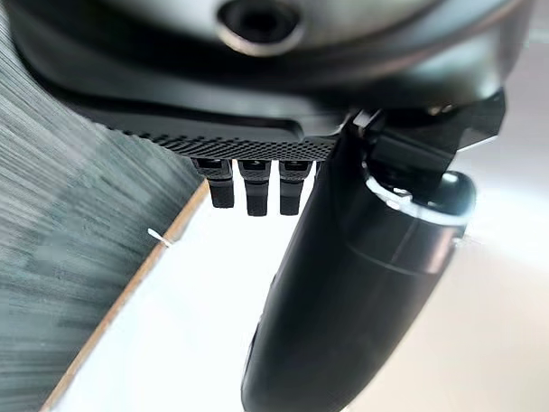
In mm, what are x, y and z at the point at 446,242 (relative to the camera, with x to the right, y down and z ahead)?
(40, 9, 63)

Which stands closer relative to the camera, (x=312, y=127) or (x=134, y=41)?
(x=134, y=41)

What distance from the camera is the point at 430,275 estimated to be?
0.218ft

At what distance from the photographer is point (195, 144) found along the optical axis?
82 mm

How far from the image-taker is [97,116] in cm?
6.2

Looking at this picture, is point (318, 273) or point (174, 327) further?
point (174, 327)

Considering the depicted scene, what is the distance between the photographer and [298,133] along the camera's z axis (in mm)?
69

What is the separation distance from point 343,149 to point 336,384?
0.236 ft

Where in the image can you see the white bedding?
(206,330)

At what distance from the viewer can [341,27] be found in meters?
0.045

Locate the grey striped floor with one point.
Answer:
(43, 247)

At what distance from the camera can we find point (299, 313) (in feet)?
0.267

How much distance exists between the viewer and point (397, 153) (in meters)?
0.064

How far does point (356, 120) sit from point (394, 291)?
0.044m

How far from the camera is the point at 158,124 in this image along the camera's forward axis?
0.067 metres

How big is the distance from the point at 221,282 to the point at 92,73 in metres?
0.554

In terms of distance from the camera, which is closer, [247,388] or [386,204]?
[386,204]

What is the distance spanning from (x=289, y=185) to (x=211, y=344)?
485mm

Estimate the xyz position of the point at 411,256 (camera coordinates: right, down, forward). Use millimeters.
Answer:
(33, 12, 65)
